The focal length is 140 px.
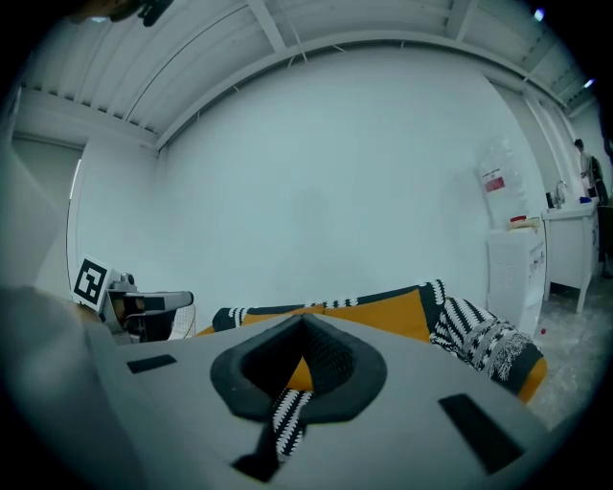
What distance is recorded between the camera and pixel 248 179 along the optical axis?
0.97 m

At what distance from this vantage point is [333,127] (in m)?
0.80

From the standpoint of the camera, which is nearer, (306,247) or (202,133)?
(306,247)

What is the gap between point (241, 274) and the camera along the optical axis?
0.99 meters

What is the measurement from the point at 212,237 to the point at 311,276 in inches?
33.70

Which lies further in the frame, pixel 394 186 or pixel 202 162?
pixel 202 162

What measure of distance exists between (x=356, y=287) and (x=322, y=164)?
76.4 centimetres

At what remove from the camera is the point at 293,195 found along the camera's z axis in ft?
2.88

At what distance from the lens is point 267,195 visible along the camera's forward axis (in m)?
0.93

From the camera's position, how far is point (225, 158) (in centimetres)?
104.5

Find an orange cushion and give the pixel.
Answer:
[389,313]

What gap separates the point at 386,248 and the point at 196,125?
89.06 inches

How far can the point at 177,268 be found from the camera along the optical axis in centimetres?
122.1

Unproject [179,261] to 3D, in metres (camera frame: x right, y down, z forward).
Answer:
(-1.278, 0.231, 1.209)

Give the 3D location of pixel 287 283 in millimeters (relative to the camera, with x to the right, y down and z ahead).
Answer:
(-104, 282, 890)

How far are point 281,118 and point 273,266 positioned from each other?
109.9 cm

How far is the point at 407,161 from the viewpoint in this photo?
27.10 inches

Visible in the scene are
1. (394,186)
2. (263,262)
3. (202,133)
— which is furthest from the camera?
(202,133)
